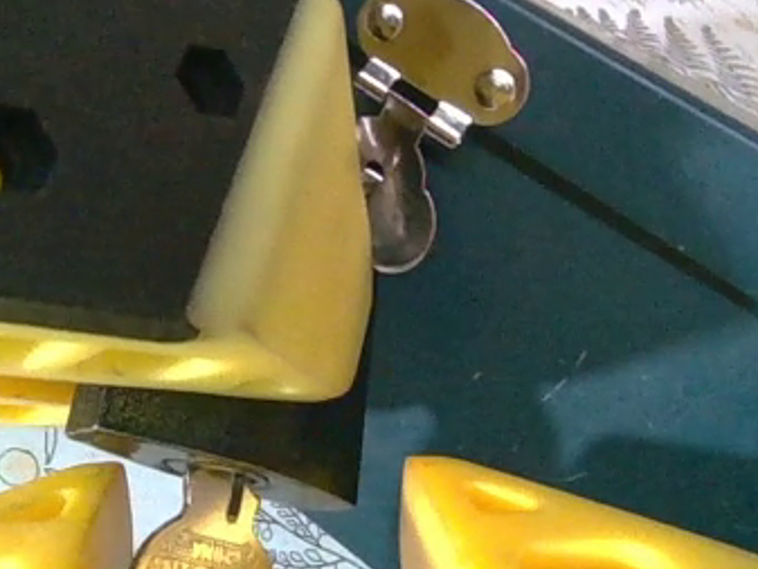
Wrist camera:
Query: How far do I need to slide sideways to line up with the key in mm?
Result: 6 left
